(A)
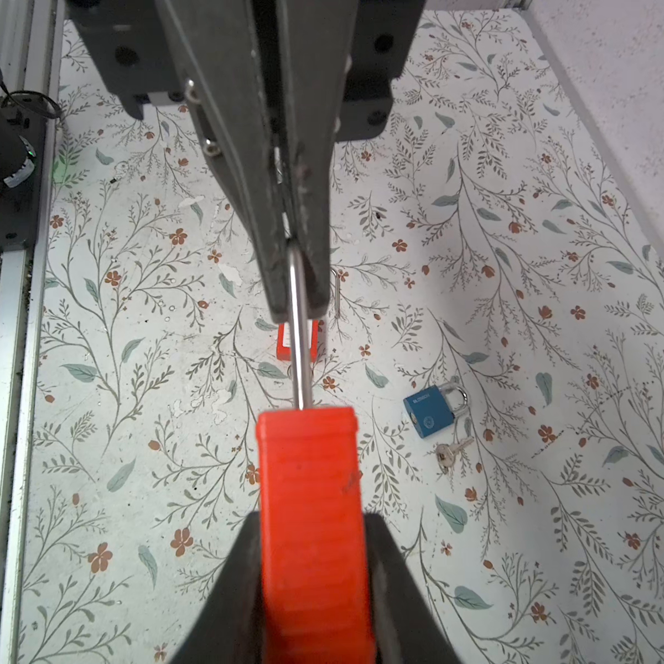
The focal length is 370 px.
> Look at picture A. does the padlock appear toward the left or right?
Right.
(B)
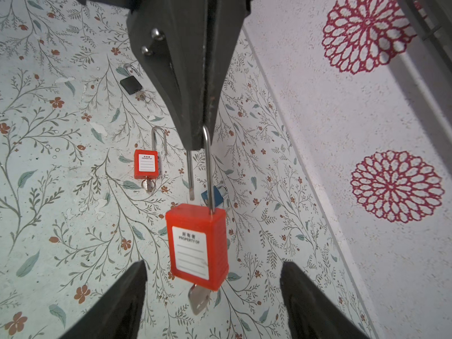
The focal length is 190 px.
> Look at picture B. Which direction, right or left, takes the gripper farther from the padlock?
Right.
